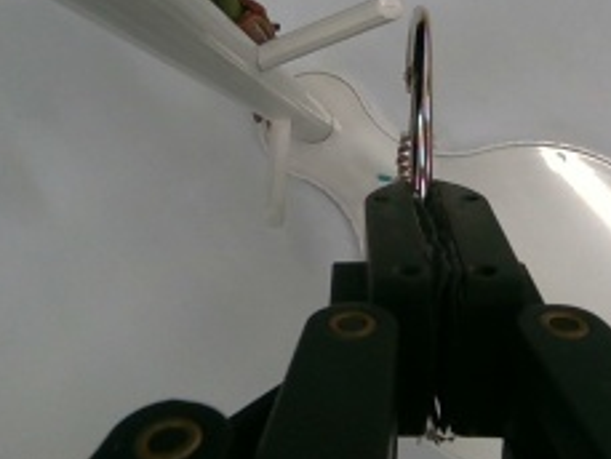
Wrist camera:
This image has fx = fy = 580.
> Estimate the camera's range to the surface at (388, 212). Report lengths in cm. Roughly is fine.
11
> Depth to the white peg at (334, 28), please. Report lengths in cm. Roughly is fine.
15
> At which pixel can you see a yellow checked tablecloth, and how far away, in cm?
No yellow checked tablecloth in view
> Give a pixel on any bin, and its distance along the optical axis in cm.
Not in view
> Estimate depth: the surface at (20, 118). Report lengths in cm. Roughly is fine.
36
